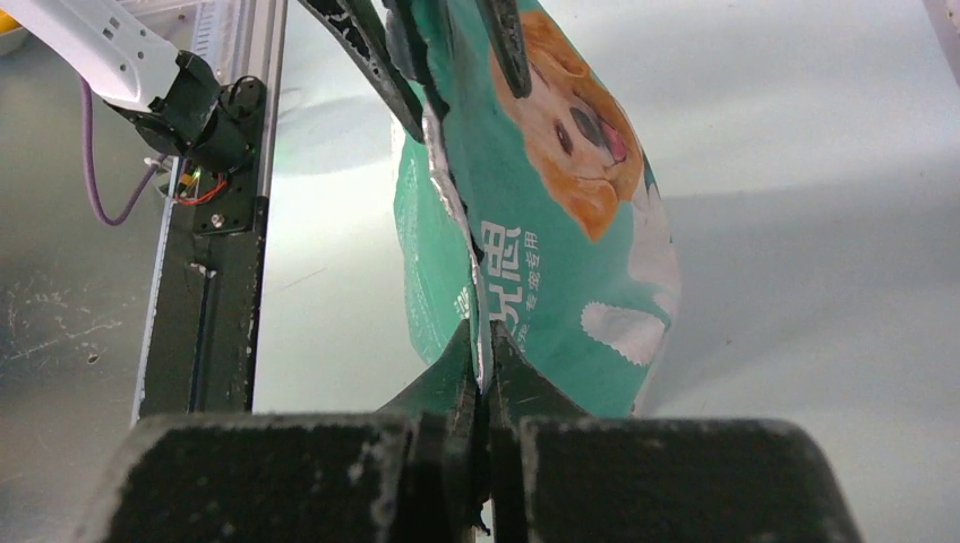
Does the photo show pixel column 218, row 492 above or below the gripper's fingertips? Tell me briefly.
Pixel column 218, row 492 appears below the gripper's fingertips in the photo.

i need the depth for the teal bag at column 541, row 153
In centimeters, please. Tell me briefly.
The scene depth at the teal bag is 17.9 centimetres.

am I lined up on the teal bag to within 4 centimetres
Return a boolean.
True

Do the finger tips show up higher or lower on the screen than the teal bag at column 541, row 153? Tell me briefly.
In the image, the finger tips appear lower than the teal bag at column 541, row 153.

